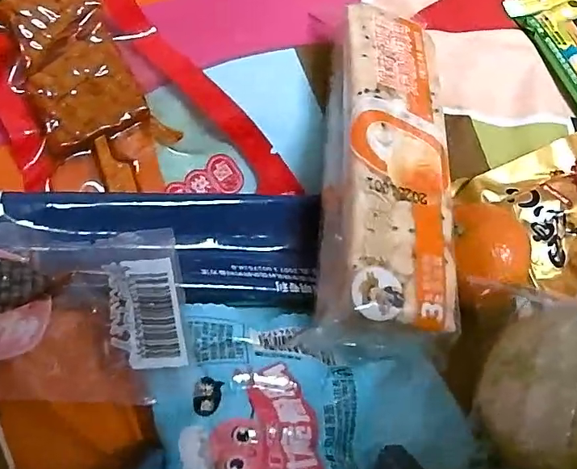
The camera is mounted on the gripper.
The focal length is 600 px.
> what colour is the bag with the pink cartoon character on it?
the bag is light blue.
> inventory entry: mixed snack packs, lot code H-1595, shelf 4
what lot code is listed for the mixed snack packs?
H-1595
> Compared to point (344, 390), how much farther from the lens is point (571, 286) in m?
0.044m
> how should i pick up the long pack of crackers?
grip it gently by its sides so the crackers don't break.
> please estimate depth for point (512, 346)
Report lengths in m.
0.146m
> depth check: point (319, 283) vs point (203, 77), which is farther
Point (203, 77)
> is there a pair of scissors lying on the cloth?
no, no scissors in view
> How far is the long biscuit packet seen at (386, 168) from me, looking through this camera in m?
0.171m
